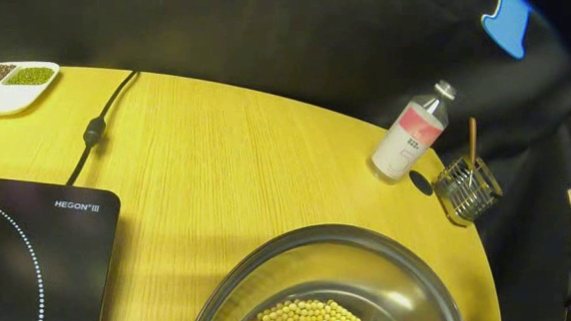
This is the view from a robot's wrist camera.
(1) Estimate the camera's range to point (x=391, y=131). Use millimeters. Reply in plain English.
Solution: 426 mm.
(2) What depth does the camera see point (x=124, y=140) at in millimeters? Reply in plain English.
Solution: It's roughly 303 mm from the lens.
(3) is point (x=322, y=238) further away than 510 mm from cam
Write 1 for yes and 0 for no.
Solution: 0
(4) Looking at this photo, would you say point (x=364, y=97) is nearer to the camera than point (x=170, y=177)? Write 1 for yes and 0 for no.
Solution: 0
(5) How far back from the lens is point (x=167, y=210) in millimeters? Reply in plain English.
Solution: 256 mm, roughly.
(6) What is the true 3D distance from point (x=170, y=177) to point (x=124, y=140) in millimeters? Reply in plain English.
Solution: Around 74 mm.
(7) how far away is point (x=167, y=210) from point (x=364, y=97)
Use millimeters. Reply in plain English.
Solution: Roughly 383 mm in a straight line.
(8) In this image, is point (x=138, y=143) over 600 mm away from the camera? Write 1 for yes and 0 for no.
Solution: 0
